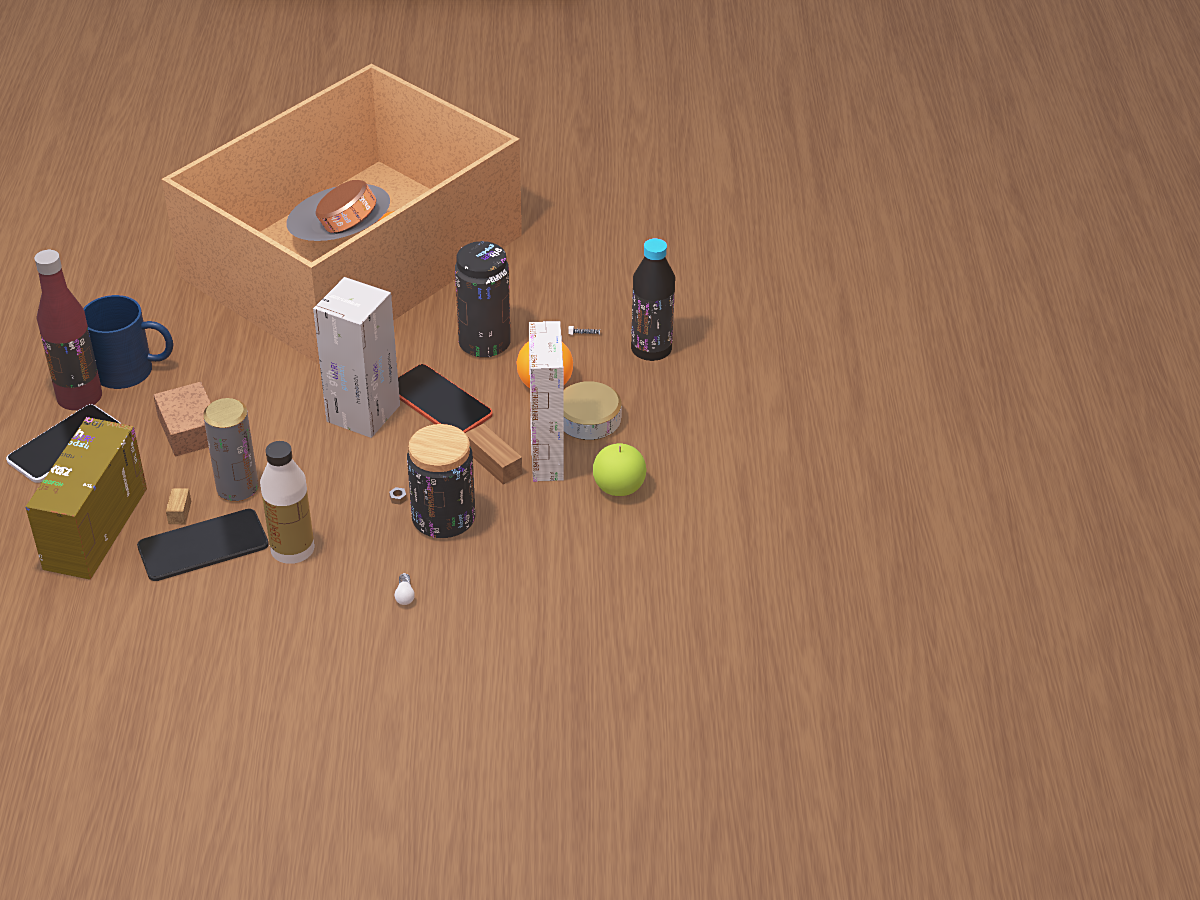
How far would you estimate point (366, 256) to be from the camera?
2.534m

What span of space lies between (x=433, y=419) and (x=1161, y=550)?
93.9cm

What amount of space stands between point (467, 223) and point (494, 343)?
0.689 feet

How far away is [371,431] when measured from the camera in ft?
8.077

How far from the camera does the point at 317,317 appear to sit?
2.367m

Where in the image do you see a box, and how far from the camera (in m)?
(183, 417), 2.435 m

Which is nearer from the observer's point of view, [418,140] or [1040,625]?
[1040,625]

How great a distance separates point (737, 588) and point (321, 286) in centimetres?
68.8

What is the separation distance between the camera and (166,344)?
252.5 centimetres

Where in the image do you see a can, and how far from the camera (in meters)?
[231,449], 2.314 meters

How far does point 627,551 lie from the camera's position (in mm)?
2324

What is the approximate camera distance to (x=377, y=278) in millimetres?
2574

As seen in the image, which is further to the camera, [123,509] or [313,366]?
[313,366]

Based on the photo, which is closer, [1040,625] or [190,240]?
[1040,625]

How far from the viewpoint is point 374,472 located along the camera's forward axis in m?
2.422

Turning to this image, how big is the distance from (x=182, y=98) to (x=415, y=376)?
812mm

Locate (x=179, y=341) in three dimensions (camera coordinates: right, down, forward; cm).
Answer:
(-58.0, -15.0, 260.8)

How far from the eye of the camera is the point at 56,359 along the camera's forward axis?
2.443 meters

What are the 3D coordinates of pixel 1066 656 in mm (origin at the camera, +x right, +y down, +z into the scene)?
(545, 241, 2208)
